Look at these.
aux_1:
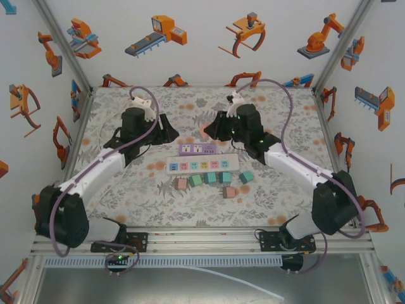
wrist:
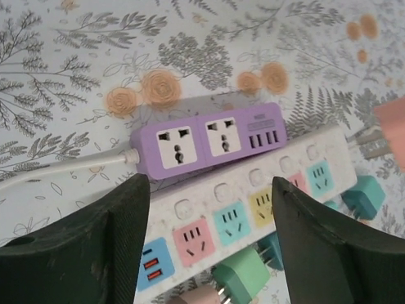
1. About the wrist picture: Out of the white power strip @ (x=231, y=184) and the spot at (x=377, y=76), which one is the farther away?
The spot at (x=377, y=76).
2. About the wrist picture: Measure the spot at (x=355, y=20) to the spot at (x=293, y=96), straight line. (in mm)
182 mm.
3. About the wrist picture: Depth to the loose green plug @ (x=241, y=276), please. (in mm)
312 mm.
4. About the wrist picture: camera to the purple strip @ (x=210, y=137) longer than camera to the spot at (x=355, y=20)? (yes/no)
No.
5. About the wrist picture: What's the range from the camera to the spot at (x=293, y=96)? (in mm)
395 mm.
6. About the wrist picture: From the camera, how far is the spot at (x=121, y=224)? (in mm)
106 mm.
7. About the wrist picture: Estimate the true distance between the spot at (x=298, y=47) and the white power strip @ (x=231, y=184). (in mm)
215 mm.
